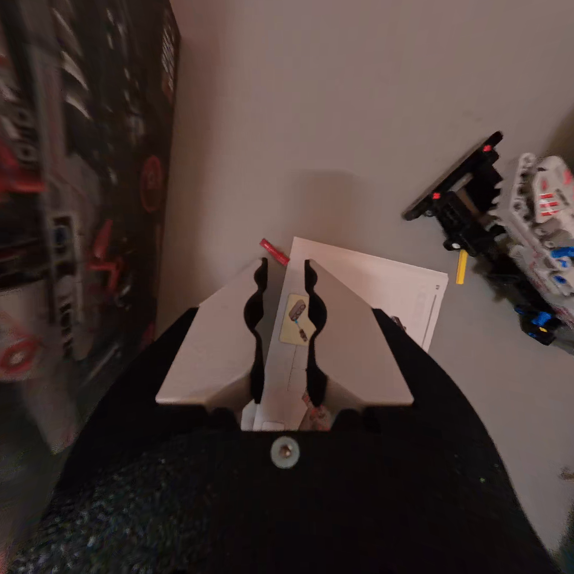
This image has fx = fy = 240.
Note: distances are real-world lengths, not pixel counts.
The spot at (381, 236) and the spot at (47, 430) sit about 20 centimetres from each other.
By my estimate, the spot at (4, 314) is 6 centimetres from the camera.
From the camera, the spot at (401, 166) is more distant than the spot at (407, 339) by 10 centimetres.
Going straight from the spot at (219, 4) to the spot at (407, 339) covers 23 centimetres.
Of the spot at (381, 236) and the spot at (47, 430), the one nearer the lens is the spot at (47, 430).
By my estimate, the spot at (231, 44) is 16 centimetres from the camera.
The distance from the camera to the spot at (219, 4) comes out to 15 centimetres.
